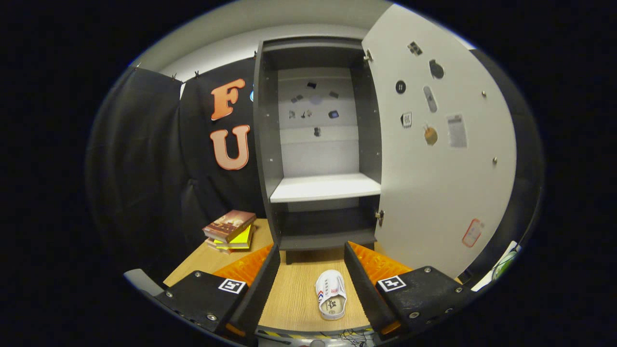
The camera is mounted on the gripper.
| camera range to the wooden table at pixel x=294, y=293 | 37.0 centimetres |
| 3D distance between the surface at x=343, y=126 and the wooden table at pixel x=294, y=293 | 77.2 centimetres |
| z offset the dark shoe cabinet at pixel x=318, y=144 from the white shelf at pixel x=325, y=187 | 16.6 centimetres |
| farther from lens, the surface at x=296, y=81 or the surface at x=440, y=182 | the surface at x=296, y=81 |
